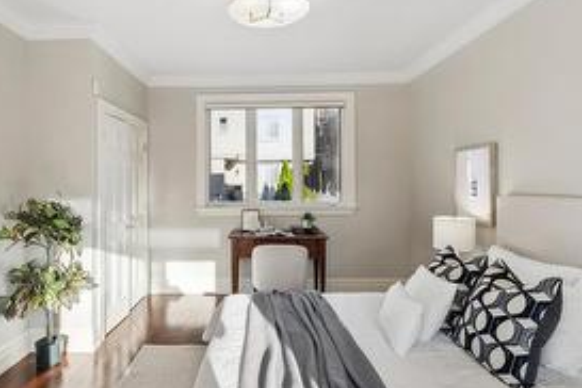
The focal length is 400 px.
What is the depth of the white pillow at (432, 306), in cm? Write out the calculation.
Edge pixels: (421, 264), (421, 343)
Actual size ≈ 39.6 cm
Size in the image = 343 − 264 = 79 px
Depth = focal length × actual size / size in the image = 400 × 39.6 / 79 = 200.5 cm
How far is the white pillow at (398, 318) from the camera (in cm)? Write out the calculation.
Edge pixels: (400, 281), (400, 355)
Actual size ≈ 36.3 cm
Size in the image = 355 − 281 = 74 px
Depth = focal length × actual size / size in the image = 400 × 36.3 / 74 = 196.2 cm
